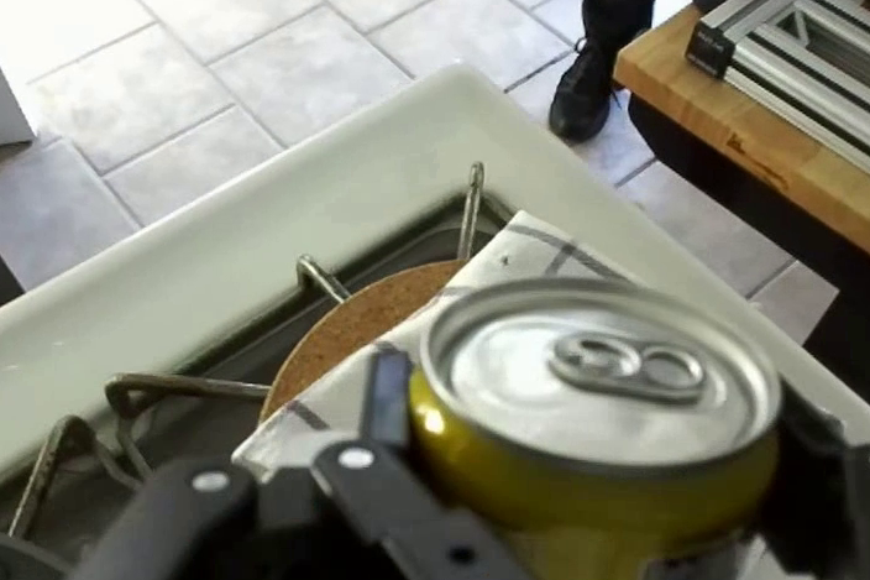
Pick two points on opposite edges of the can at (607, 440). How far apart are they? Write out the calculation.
True size ≈ 5.4 cm
Endpoints: (414, 431), (776, 449)
Apparent size = √((776 − 414)² + (449 − 431)²) = 362 px
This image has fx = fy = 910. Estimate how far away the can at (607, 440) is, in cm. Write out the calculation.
Distance = focal length × true size ÷ apparent size = 910 × 5.4 ÷ 362 = 13.6 cm
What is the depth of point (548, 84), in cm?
188.4
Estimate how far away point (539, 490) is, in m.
0.13
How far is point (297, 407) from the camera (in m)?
0.34
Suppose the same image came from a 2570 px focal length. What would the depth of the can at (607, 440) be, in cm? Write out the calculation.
Distance = focal length × true size ÷ apparent size = 2570 × 5.4 ÷ 362 = 38.3 cm
